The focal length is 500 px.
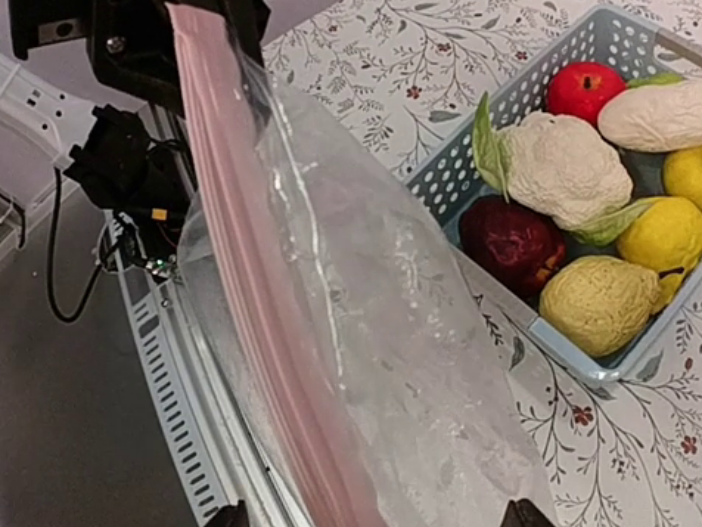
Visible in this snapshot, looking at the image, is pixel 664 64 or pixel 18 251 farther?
pixel 18 251

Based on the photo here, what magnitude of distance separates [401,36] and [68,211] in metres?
0.51

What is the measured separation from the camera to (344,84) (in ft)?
1.83

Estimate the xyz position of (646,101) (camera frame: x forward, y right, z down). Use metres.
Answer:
(0.315, 0.218, -0.121)

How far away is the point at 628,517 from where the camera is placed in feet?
0.95

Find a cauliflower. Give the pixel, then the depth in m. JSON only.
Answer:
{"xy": [565, 169], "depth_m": 0.318}

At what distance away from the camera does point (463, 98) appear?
49.3cm

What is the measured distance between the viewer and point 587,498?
0.31 metres

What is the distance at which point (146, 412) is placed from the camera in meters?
0.46

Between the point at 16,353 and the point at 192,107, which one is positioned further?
the point at 16,353

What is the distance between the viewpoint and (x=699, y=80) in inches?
11.65

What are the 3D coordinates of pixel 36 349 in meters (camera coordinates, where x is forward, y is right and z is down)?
(0.553, -0.404, 0.108)

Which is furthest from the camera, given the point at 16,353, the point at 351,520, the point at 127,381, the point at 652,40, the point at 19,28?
the point at 16,353

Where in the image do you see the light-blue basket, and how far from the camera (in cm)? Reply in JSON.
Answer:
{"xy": [620, 368], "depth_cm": 26.4}

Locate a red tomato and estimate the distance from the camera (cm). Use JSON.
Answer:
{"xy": [584, 89], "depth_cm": 36.9}

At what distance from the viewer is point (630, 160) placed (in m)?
0.38

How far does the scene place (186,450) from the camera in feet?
1.40

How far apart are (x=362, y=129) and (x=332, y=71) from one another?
111 mm

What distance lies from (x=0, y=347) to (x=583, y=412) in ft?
2.33

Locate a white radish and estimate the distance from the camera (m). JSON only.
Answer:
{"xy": [673, 112], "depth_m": 0.304}

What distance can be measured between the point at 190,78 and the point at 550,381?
0.34 m
